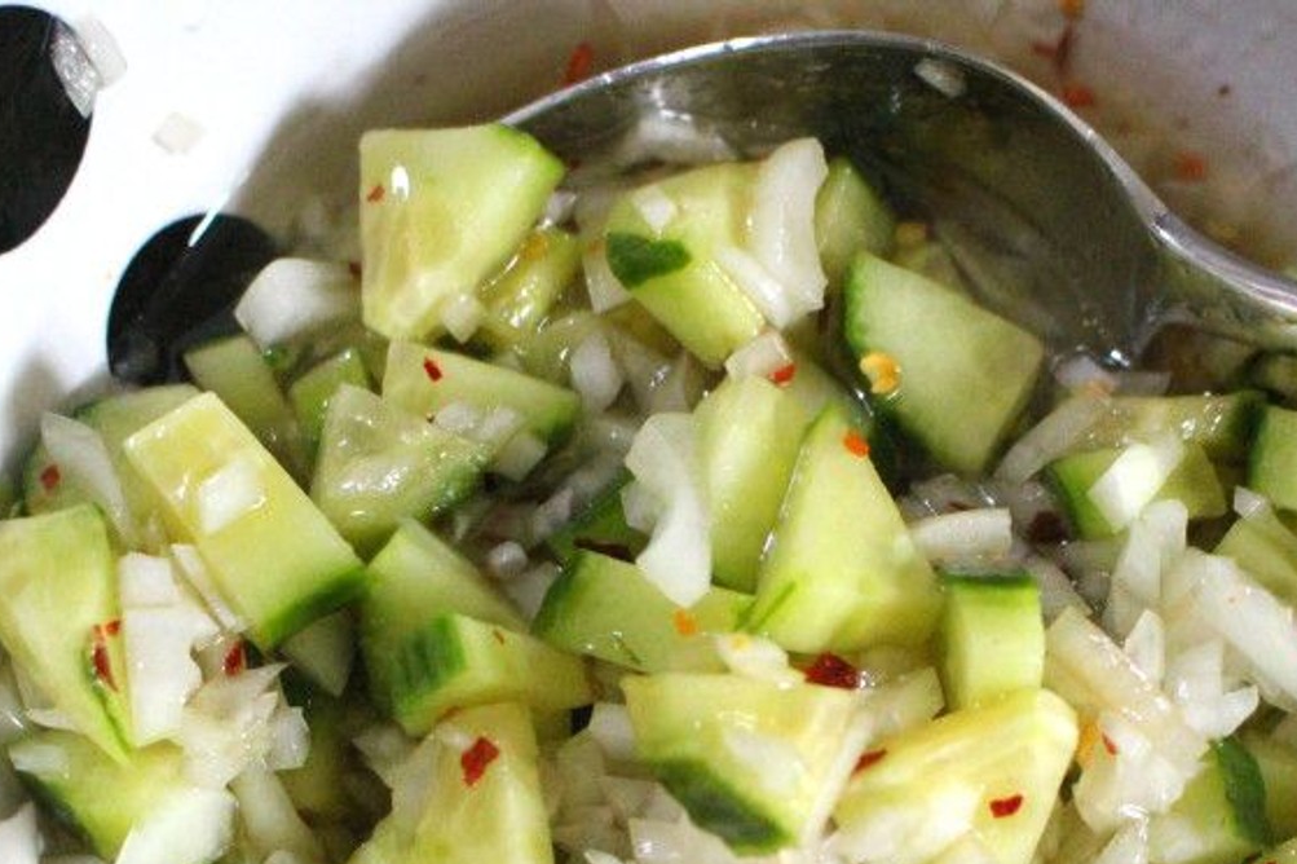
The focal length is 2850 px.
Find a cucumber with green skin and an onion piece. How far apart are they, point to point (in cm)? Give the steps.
Cucumber with green skin: at (246, 520), depth ≈ 25.7 cm
Onion piece: at (670, 507), depth ≈ 26.0 cm
Difference across the image ≈ 3.8 cm
Depth difference = 26.0 - 25.7 = 0.3 cm
Distance = sqrt(difference across the image^2 + depth difference^2) = sqrt(3.8^2 + 0.3^2) = 3.8 cm
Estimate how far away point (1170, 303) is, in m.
0.28
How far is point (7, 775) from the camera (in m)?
0.26
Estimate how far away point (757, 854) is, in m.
0.25
